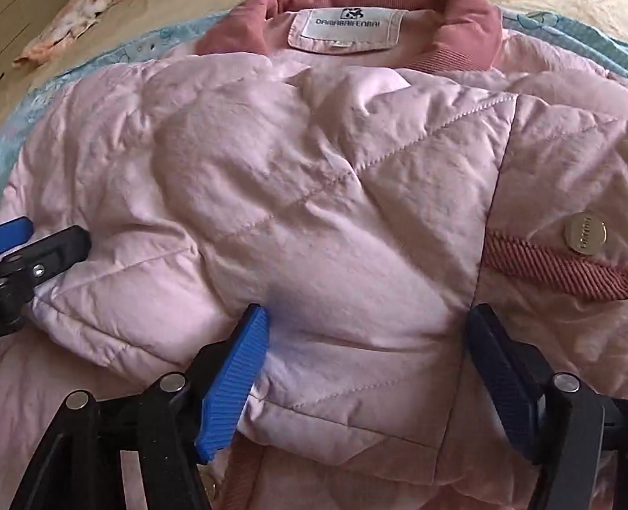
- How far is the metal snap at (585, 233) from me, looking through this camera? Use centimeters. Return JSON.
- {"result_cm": 7.9}
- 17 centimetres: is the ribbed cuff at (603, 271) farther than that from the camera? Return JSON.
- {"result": false}
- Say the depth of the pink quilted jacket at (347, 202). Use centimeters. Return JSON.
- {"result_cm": 10.2}
